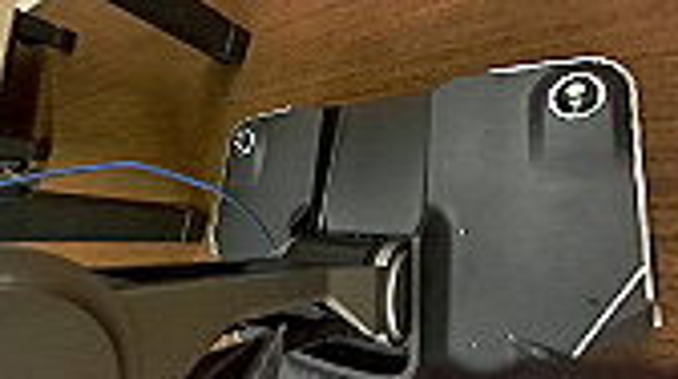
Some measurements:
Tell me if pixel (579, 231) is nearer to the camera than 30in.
yes
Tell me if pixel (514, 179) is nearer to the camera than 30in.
yes
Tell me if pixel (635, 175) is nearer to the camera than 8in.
no
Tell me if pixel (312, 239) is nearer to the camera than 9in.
no
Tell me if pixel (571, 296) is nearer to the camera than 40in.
yes
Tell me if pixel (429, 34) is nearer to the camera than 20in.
no
